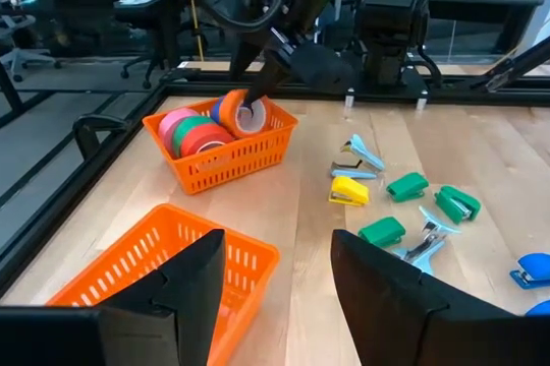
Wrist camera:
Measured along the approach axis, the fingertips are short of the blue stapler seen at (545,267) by 11.9 cm.
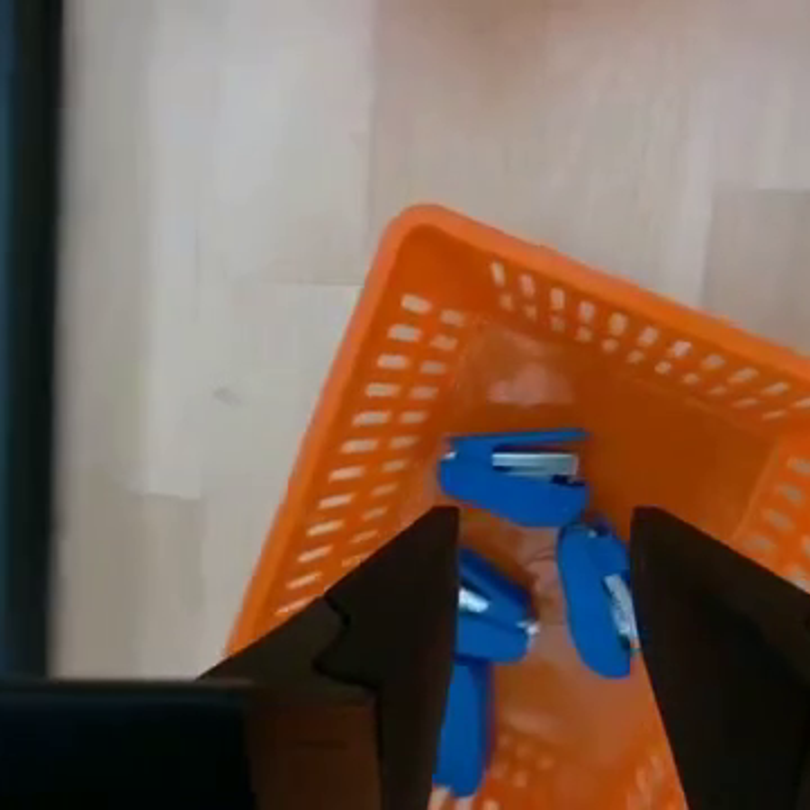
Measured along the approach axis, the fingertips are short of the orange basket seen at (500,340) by 9.6 cm.
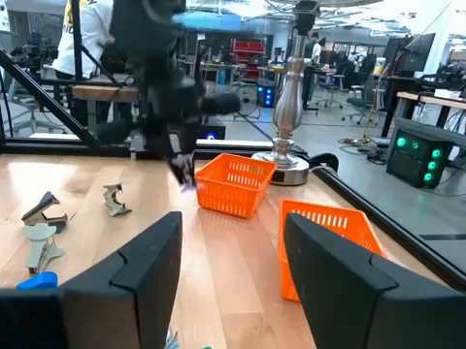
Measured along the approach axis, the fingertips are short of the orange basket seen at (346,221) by 28.6 cm.
